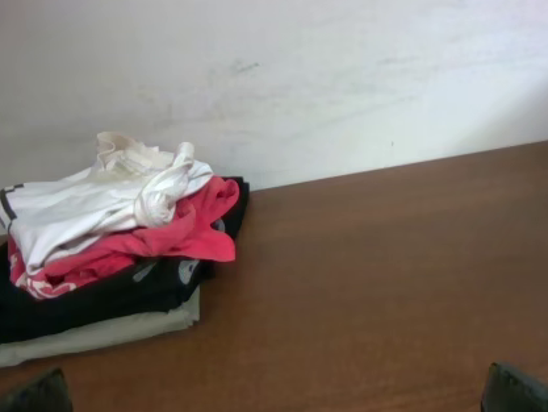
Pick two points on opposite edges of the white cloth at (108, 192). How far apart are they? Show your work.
Physical span ≈ 18.3 cm
Edge pixels: (17, 244), (192, 145)
Span in pixels = √((192 − 17)² + (244 − 145)²) = 201 px
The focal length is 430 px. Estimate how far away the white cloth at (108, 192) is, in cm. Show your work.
Distance from the camera = focal length × physical span / span in pixels = 430 × 18.3 / 201 = 39.1 cm
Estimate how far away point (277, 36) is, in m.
0.540
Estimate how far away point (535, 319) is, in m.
0.325
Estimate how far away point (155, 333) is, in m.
0.380
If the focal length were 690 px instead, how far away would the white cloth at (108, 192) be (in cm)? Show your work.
Distance from the camera = focal length × physical span / span in pixels = 690 × 18.3 / 201 = 62.8 cm
